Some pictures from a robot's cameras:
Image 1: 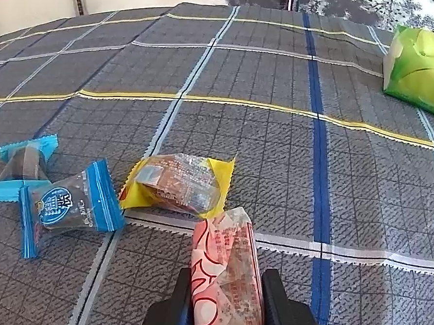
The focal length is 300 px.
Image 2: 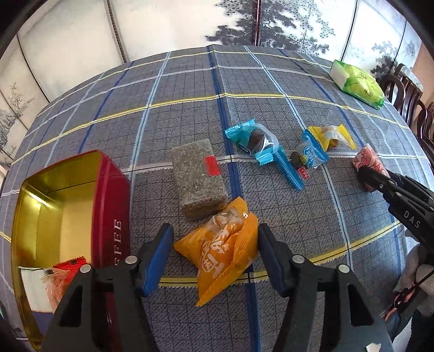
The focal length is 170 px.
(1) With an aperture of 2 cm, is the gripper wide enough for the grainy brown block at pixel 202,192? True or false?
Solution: False
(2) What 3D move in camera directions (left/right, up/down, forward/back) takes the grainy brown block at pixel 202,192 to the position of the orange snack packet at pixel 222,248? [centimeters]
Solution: right by 1.3, down by 3.2 and back by 2.7
